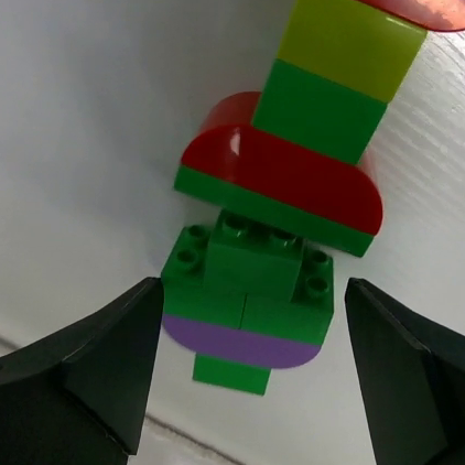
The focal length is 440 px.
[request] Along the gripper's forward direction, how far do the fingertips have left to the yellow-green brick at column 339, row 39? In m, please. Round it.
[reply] 0.02 metres
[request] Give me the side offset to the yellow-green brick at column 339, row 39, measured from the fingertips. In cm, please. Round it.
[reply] 2 centimetres right
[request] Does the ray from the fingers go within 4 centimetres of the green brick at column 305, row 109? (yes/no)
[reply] no
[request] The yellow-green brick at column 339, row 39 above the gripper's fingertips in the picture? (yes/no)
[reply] yes
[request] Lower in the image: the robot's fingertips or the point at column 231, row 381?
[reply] the point at column 231, row 381
